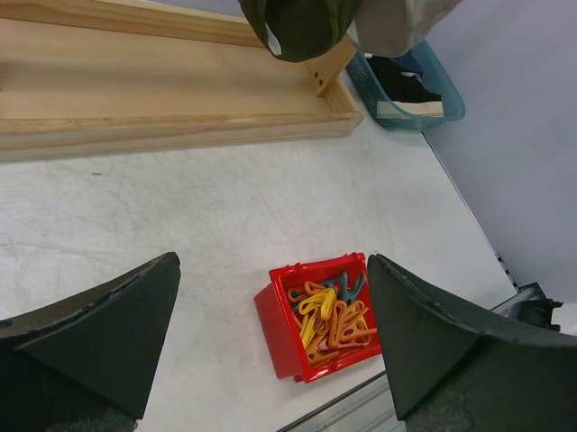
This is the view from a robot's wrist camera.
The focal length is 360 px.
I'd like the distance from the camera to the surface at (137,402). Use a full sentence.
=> The depth of the surface at (137,402) is 4.3 in.
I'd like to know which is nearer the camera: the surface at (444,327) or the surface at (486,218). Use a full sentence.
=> Out of the surface at (444,327) and the surface at (486,218), closest to the camera is the surface at (444,327).
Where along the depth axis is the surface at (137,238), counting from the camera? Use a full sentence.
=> The z-distance from the camera to the surface at (137,238) is 16.2 in.
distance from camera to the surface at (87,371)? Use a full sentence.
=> The estimated depth of the surface at (87,371) from the camera is 3.2 in.
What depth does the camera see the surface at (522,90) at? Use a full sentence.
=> The scene depth at the surface at (522,90) is 28.5 in.
